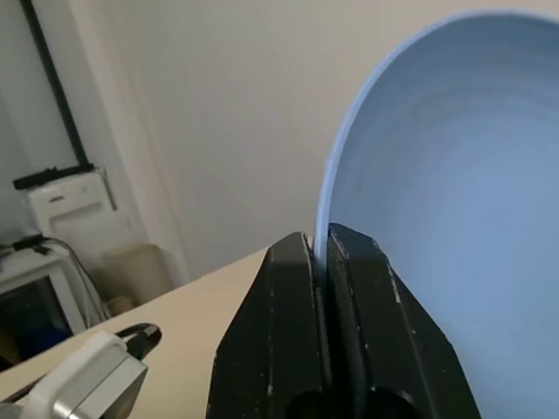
Range to the spot at 134,399?

8.8 inches

Between the spot at 324,278 and the spot at 542,236, which is nearer the lens?

the spot at 324,278

Report the point-to-point distance between the spot at 542,236 and the spot at 545,366.

1.5 inches

Of the spot at 449,291 and the spot at 55,371, which sits deeper in the scene?

the spot at 55,371

Can you tell how far the spot at 454,249 is from the camera?

5.2 inches

Is the spot at 545,366 less than 10 inches away from where the picture was taken? Write 1 for yes and 0 for no.

1

